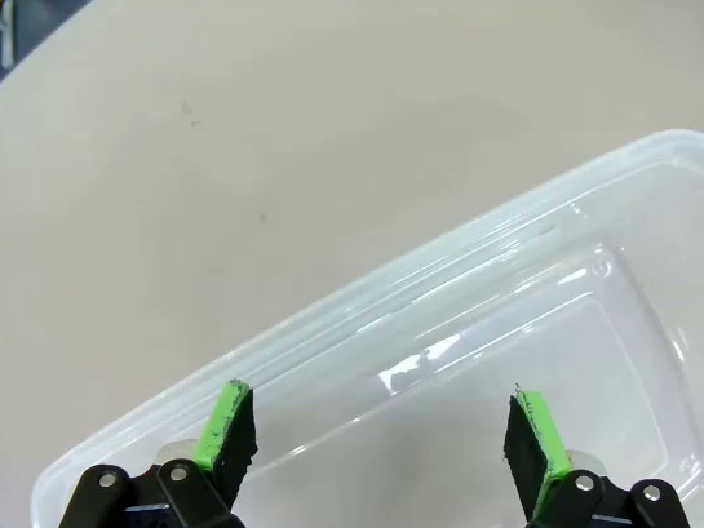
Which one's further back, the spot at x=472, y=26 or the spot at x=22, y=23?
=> spot at x=22, y=23
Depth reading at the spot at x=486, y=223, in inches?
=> 9.4
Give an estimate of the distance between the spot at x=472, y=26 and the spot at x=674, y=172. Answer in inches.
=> 5.9
